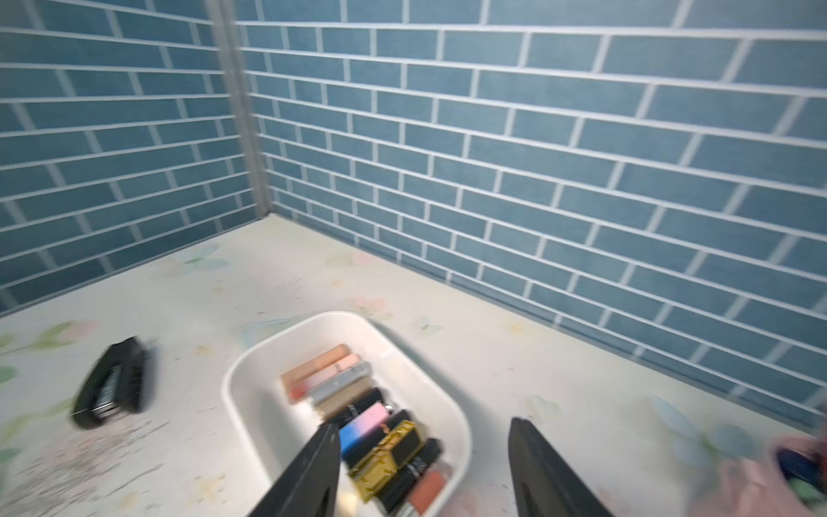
In which direction and by how much should the end effector translate sideways to align with the black stapler, in centimetres?
left 34.1
How far to go forward till I'm level with the white storage box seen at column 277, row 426, in centimetres? Digits only.
15.8
How far off is the black stapler from whoever took this picture, in centimetres? Digits only.
32.0
